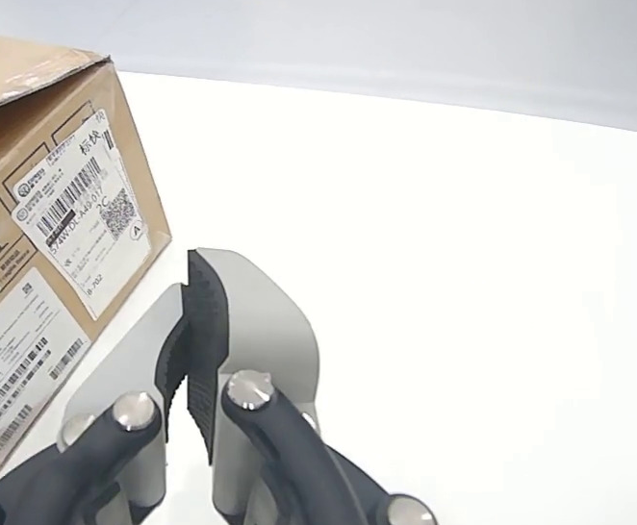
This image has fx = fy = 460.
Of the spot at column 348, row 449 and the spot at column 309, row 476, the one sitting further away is the spot at column 348, row 449.
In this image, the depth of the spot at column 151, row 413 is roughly 0.075m.
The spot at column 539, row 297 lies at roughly 0.345m from the camera.
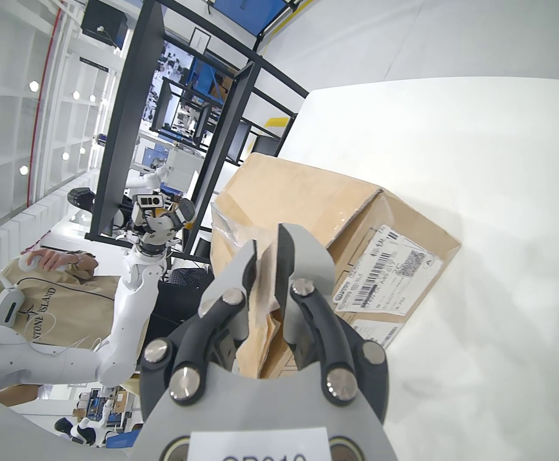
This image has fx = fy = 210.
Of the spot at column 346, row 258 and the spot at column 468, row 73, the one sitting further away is the spot at column 468, row 73.
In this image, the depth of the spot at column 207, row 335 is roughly 0.068m.
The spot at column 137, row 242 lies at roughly 0.488m from the camera.
